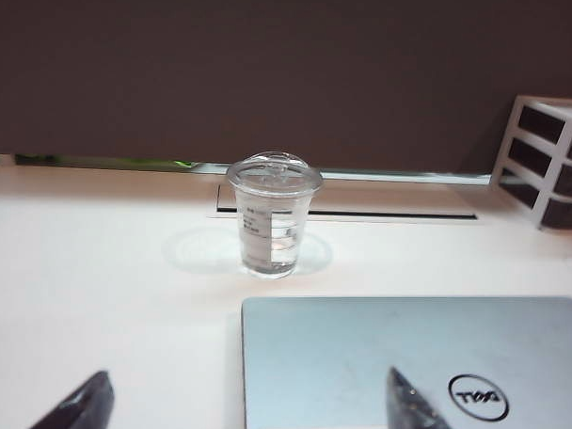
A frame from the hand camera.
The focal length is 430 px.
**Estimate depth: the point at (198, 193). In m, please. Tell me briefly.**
The camera is 0.613 m from the point at (198, 193).

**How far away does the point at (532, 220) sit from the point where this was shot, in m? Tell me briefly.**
The point at (532, 220) sits about 0.608 m away.

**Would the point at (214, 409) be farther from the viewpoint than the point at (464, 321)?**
no

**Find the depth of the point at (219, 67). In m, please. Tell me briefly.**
0.598 m from the camera.

